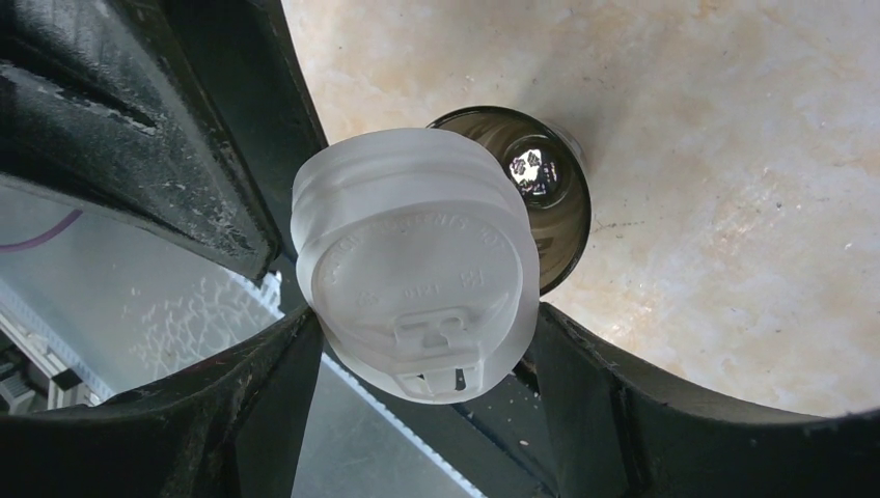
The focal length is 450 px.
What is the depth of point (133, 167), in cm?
9.3
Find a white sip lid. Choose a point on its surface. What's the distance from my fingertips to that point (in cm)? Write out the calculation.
Where the fingertips would meet: pixel (428, 314), depth ≈ 14.9 cm
White sip lid: pixel (416, 264), depth ≈ 11.7 cm
Ahead = object depth - fingertip depth = 11.7 - 14.9 = -3.2 cm
Right of the fingertips ≈ -0.2 cm
Down from the fingertips ≈ -1.7 cm
Straight-line distance = sqrt(ahead^2 + right^2 + down^2) = sqrt((-3.2)^2 + (-0.2)^2 + (-1.7)^2) = 3.6 cm
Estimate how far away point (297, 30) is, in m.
0.310
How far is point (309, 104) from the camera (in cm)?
12.2
